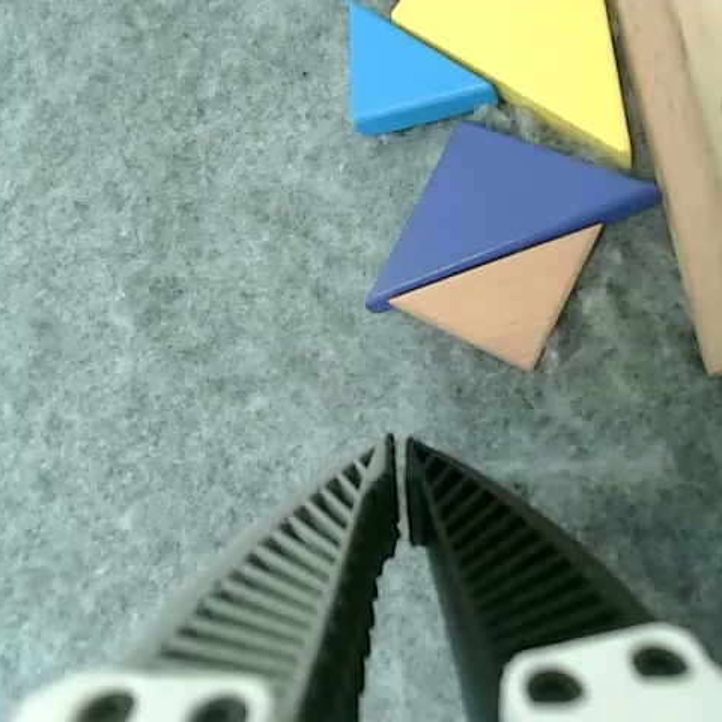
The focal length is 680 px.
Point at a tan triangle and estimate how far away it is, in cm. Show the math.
Pixel: (506, 301)
Endpoints: (495, 261), (533, 367)
Size in pixels = sqrt((533 - 495)^2 + (367 - 261)^2) = 113 px
Physical size ≈ 2.4 cm
Distance from the camera = focal length * physical size / size in pixels = 680 * 2.4 / 113 = 14.4 cm
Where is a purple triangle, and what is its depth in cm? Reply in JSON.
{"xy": [500, 203], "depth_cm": 14.4}
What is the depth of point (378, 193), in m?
0.164
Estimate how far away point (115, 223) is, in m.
0.185
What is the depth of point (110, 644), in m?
0.166
